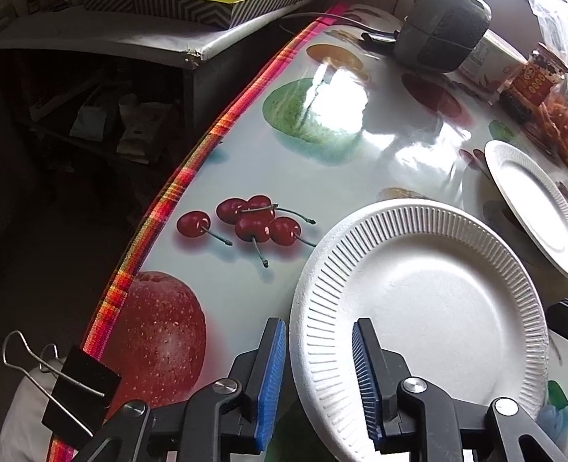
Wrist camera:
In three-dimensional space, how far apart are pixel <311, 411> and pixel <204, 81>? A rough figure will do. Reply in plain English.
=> Around 38 centimetres, point to point.
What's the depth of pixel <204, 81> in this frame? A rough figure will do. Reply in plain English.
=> 36 centimetres from the camera.
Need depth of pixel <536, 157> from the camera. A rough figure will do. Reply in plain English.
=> I'd say 31 centimetres.
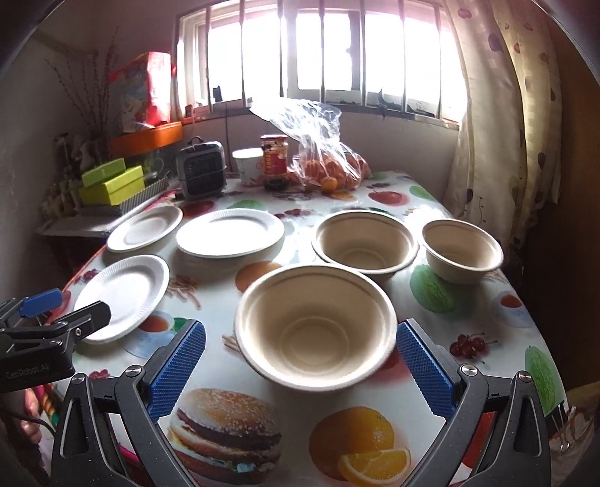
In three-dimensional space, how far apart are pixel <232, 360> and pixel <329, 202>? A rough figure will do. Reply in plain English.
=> Around 38 centimetres, point to point.
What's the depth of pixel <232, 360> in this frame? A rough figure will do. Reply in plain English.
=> 19 centimetres from the camera.
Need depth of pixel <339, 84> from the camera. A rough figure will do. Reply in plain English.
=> I'd say 68 centimetres.
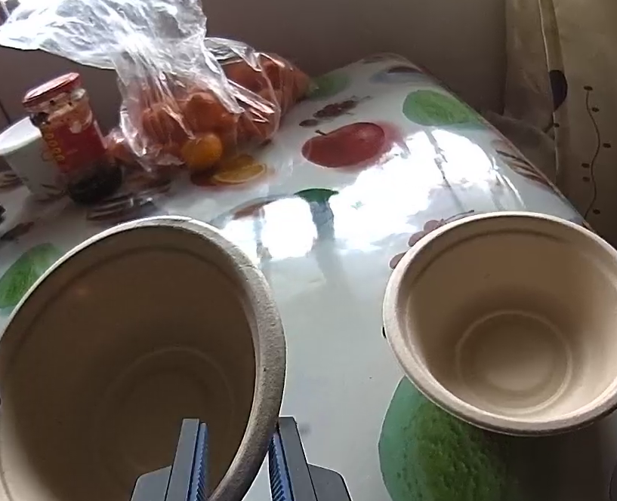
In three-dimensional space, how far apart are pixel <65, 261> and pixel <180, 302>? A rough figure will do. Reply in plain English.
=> Around 5 centimetres, point to point.
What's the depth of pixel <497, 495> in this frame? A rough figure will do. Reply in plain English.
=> 18 centimetres from the camera.
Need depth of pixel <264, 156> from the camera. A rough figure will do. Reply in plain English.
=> I'd say 46 centimetres.
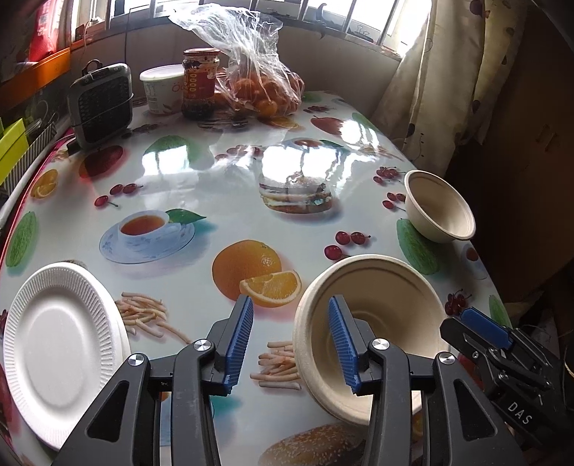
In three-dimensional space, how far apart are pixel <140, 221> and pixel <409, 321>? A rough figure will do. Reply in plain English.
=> Around 29 centimetres, point to point.
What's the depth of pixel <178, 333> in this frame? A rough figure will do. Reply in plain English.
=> 16 centimetres from the camera.
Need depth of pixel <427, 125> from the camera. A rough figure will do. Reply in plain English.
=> I'd say 48 centimetres.
